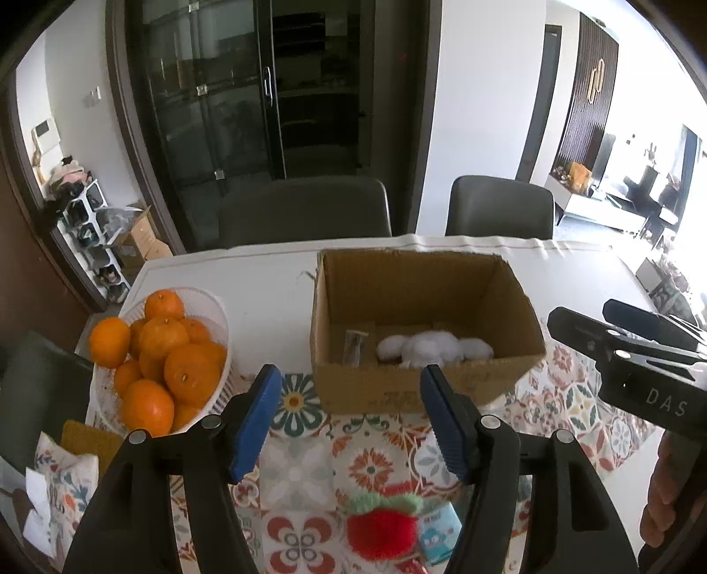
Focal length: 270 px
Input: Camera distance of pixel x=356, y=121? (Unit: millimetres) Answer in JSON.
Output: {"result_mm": 1346}
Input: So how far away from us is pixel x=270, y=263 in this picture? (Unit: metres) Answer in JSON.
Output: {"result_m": 0.515}
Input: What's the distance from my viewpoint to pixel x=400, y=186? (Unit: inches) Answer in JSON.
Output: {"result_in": 61.2}
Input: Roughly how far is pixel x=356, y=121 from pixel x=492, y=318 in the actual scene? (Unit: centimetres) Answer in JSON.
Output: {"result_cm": 148.3}
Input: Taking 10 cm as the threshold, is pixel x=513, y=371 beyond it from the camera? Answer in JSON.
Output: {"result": true}
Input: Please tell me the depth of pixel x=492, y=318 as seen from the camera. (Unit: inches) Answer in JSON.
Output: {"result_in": 13.1}
